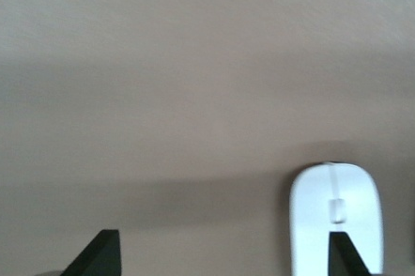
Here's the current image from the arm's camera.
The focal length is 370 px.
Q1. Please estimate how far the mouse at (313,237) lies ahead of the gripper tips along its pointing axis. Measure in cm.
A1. 5.9 centimeters

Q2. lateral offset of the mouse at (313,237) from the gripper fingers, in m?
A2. right 0.051 meters

